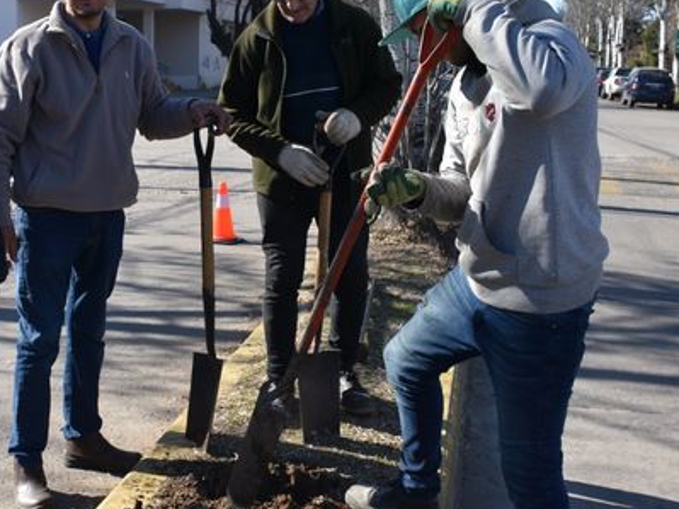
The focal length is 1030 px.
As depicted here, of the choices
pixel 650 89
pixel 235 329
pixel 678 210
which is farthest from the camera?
pixel 650 89

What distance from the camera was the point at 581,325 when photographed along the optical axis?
2.70 meters

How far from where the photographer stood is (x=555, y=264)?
2.60 metres

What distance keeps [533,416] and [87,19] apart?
2.08m

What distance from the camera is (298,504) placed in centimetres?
344

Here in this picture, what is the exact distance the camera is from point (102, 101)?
12.0 feet

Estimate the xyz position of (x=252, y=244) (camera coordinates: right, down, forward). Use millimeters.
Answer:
(-801, -94, 9481)

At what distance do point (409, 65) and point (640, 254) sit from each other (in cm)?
294

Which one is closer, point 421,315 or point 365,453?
point 421,315

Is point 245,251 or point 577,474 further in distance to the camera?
point 245,251

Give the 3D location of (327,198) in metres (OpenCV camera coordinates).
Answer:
(-0.05, -0.22, 4.05)

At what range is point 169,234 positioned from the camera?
386 inches

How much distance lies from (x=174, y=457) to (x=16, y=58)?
1580mm

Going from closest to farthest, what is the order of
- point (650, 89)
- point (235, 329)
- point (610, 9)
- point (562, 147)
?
point (562, 147) < point (235, 329) < point (650, 89) < point (610, 9)

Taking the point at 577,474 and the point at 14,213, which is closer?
the point at 14,213

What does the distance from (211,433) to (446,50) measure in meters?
1.87

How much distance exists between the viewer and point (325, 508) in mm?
3409

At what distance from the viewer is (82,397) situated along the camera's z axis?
12.9ft

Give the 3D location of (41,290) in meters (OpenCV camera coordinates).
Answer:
(-1.06, 0.13, 3.59)

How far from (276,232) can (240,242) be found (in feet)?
17.8

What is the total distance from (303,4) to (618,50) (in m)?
64.5

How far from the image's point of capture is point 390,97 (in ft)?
14.0

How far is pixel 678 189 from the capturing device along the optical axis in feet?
46.1
